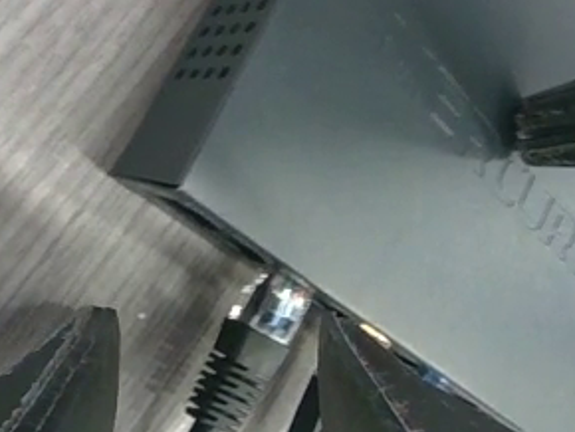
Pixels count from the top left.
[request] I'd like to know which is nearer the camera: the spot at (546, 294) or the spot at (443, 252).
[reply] the spot at (443, 252)
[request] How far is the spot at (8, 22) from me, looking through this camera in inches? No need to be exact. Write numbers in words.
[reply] five inches
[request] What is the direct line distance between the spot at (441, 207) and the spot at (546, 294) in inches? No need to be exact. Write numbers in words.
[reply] two inches
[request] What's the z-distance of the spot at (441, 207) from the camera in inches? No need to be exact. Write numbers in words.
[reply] seven inches
